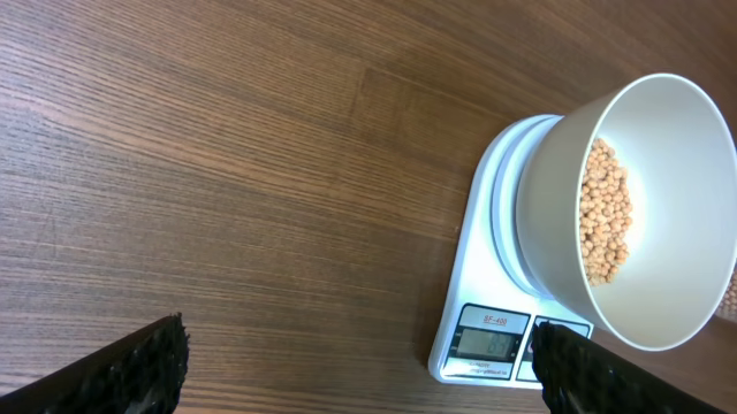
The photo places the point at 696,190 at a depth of 26.9 centimeters.
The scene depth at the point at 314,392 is 24.2 centimeters.
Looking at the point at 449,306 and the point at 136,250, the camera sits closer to the point at 136,250.
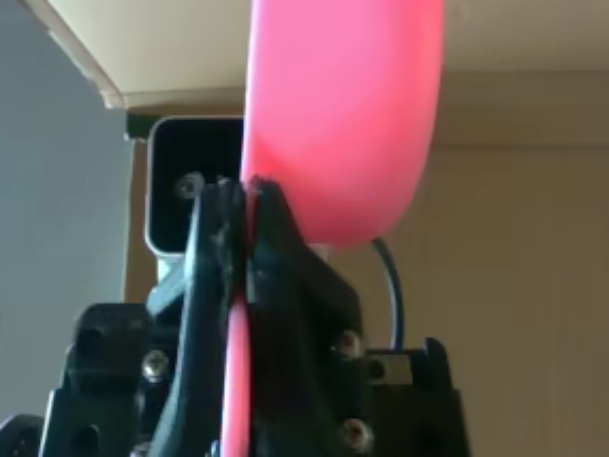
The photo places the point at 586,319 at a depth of 94.3 centimeters.
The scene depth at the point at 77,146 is 213.3 centimeters.
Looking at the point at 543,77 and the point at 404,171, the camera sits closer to the point at 404,171.
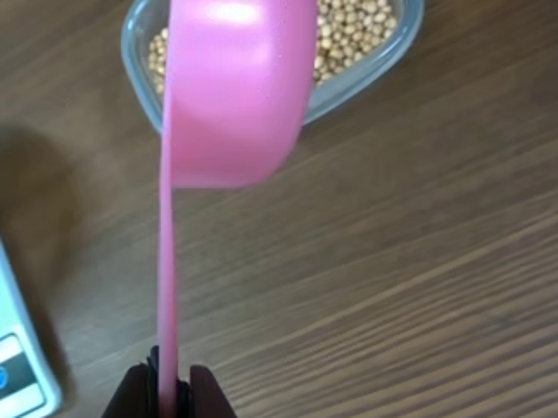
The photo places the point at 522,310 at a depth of 34.3 centimeters.
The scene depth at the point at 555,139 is 34.9 centimeters.
